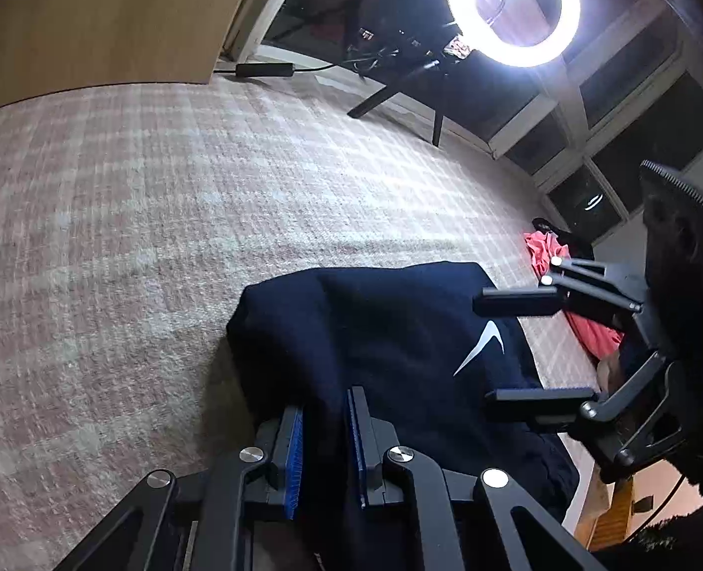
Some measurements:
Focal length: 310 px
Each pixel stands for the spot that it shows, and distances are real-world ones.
The segment joining pixel 67,319 and pixel 552,183 has a length of 2002 mm.
The camera's distance to pixel 382,112 comes out to 474 mm.
Measured in 3D, the distance from pixel 387,279 to pixel 94,371 is 146 mm.
Pixel 404,256 and pixel 387,279 differ in depth, and the closer of them is pixel 387,279.
In camera coordinates, pixel 94,371 has a depth of 89 mm.
Pixel 415,308 is farther from the camera than pixel 67,319 by 65 mm.
The camera is separated from pixel 552,183 by 1457 mm.
The real-world distance between pixel 415,308 and pixel 404,256 is approximately 103 mm.
